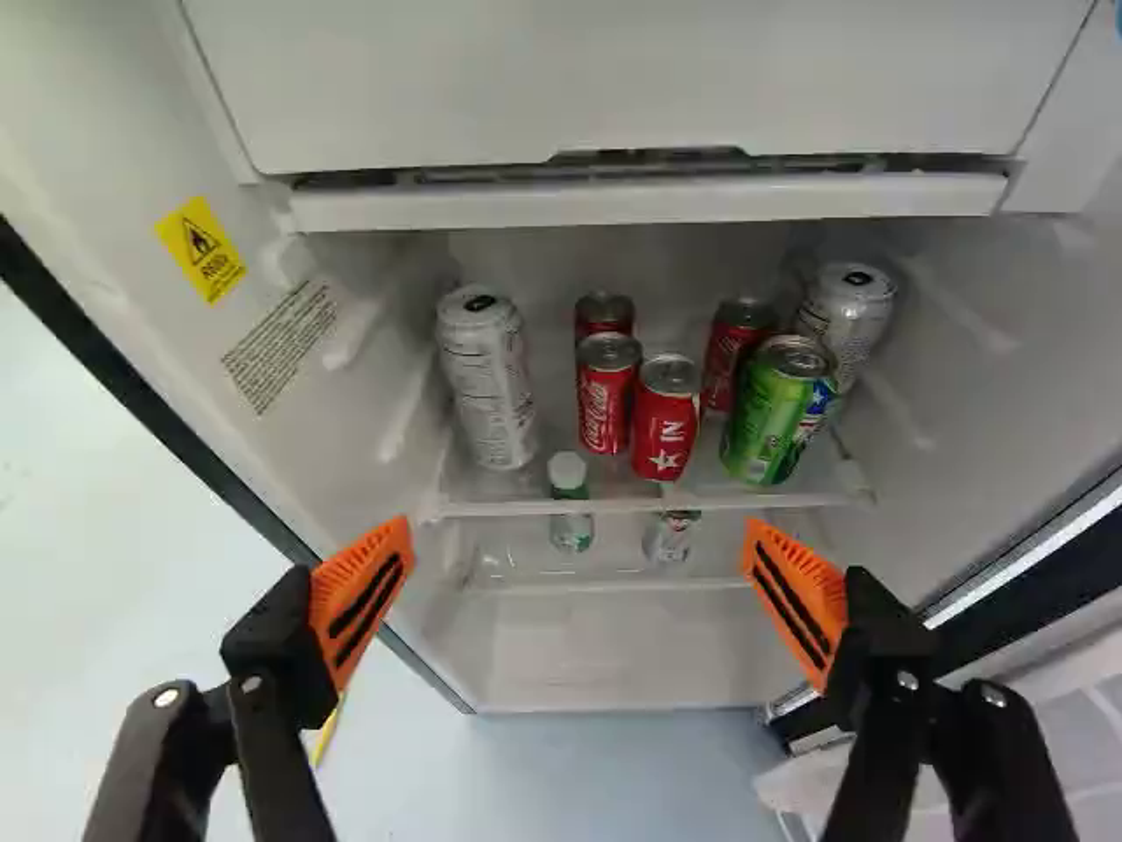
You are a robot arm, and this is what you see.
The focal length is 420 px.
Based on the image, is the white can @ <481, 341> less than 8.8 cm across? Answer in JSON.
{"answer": true}
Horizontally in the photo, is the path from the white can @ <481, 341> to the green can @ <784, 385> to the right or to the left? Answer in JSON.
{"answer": "right"}
